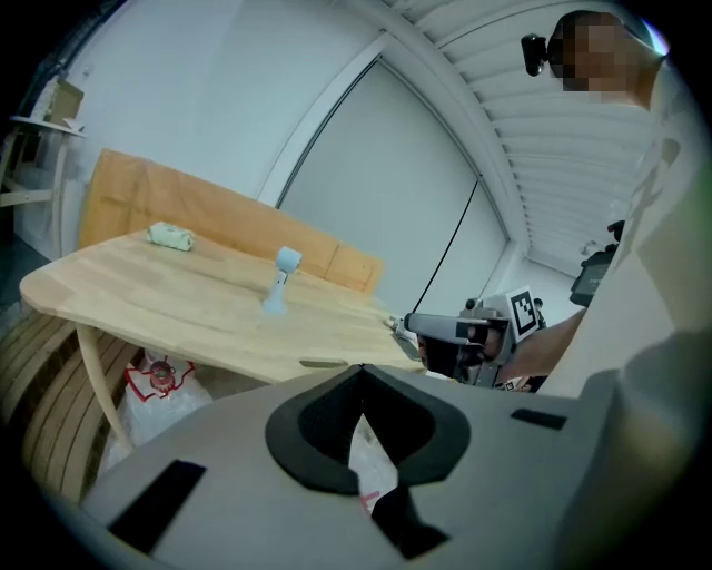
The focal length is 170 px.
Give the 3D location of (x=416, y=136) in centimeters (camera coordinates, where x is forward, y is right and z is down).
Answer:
(120.4, 53.7, -135.6)

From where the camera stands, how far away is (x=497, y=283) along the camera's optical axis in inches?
106.47

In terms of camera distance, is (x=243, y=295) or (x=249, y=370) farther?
(x=243, y=295)

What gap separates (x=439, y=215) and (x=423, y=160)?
23.52 inches

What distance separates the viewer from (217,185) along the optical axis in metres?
0.621

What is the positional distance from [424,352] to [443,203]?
1.877m

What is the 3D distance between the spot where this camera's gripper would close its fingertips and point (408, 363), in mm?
485

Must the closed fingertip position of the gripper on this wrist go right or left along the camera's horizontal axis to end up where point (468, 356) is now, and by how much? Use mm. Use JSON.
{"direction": "right", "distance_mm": 148}

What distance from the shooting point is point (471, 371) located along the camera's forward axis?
0.180 m

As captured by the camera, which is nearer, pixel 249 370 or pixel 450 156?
pixel 249 370

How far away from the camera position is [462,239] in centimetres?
196.1

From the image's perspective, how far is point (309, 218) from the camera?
3.801 feet

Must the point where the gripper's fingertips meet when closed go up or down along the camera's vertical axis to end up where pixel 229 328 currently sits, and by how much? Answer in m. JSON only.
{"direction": "down", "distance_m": 0.041}

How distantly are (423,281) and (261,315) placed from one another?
183.2 centimetres

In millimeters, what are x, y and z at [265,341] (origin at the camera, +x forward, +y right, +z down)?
(322, -198, 123)

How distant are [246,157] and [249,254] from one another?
531 mm

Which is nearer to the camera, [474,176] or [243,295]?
[243,295]

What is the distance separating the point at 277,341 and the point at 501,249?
3801 millimetres

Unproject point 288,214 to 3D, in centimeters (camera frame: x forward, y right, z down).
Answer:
(108.6, -48.9, -49.0)

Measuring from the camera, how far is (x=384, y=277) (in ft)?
5.412

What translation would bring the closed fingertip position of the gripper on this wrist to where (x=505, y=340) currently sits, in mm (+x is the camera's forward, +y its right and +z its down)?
(48, 169, 14)

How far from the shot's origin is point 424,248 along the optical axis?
1.728 metres

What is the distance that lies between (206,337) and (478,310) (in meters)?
0.458

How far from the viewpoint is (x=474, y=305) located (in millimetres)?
228

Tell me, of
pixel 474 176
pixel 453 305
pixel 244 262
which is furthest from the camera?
pixel 453 305

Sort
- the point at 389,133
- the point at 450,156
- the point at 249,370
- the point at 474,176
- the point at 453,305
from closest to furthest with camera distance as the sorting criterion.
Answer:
the point at 249,370
the point at 389,133
the point at 450,156
the point at 474,176
the point at 453,305

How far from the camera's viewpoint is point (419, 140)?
1.234m
